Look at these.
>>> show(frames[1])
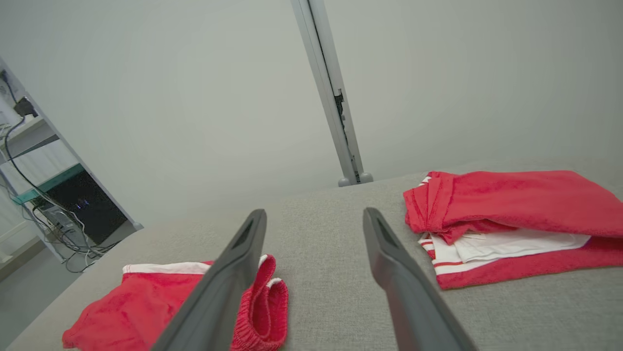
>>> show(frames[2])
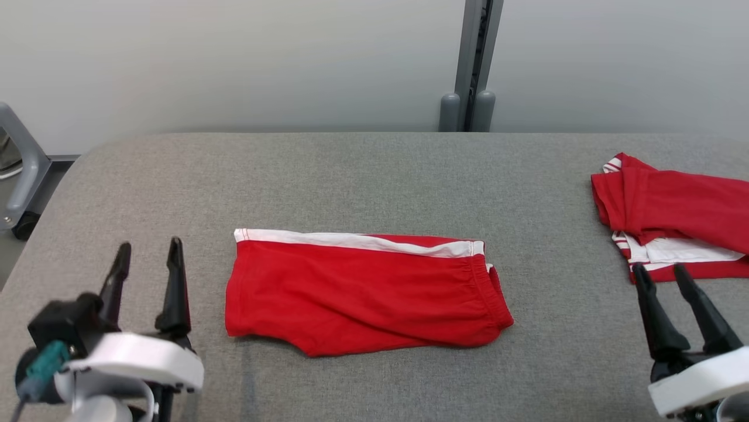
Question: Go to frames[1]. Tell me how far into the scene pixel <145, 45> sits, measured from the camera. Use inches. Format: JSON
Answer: {"value_in": 26.3}

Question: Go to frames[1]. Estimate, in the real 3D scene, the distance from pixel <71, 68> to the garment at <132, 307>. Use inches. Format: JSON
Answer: {"value_in": 34.4}

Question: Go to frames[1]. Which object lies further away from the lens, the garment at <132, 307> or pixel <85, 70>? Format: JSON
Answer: {"value": "pixel <85, 70>"}

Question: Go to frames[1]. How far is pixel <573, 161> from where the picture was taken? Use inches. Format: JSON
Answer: {"value_in": 14.1}

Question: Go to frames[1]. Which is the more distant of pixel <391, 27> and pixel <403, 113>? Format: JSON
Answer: {"value": "pixel <403, 113>"}

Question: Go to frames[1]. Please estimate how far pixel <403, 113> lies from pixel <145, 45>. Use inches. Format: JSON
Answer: {"value_in": 29.6}

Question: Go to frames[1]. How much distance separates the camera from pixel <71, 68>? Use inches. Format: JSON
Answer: {"value_in": 29.0}

